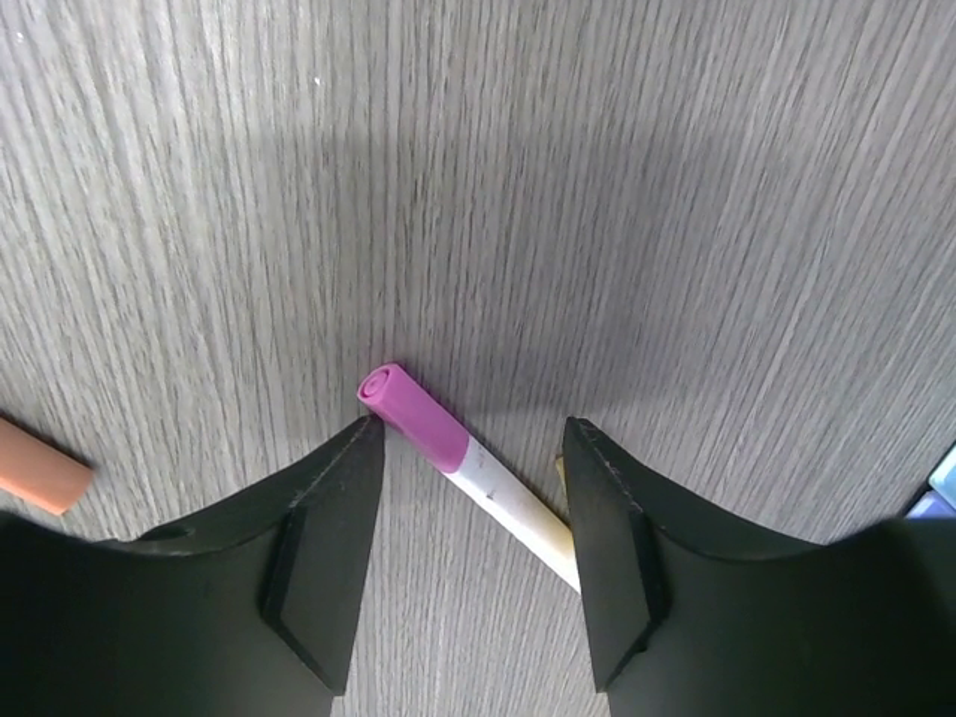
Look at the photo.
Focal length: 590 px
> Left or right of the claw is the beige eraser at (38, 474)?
left
